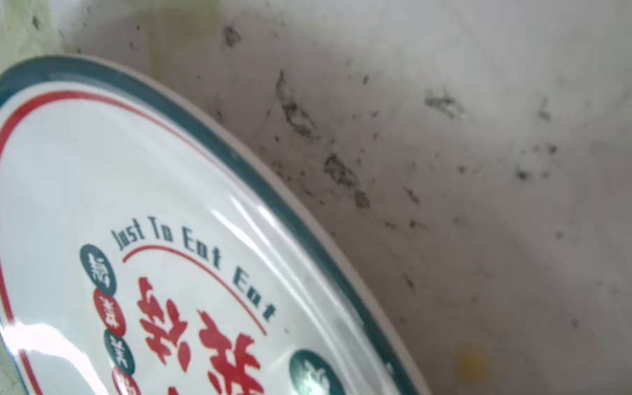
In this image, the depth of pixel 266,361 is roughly 0.123 m.
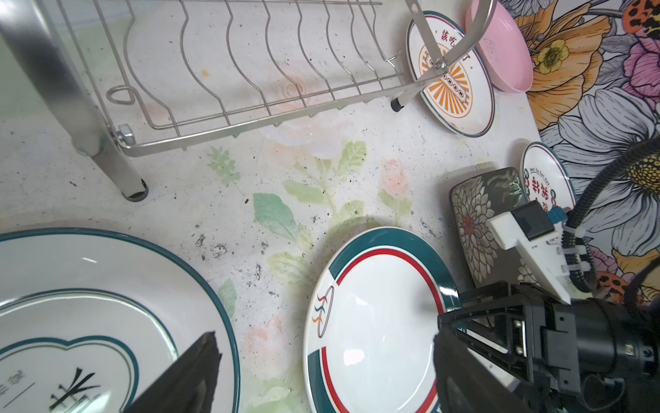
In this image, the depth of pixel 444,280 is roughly 0.319 m.
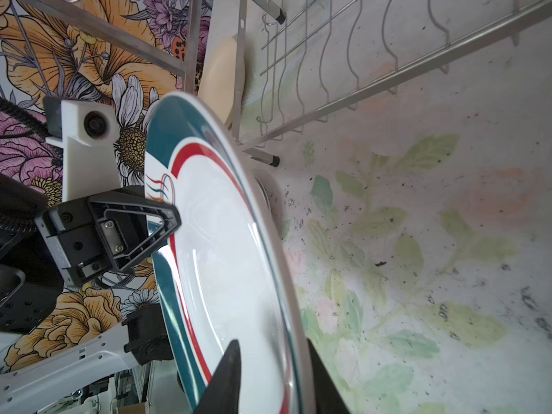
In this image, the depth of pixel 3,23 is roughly 0.450 m.
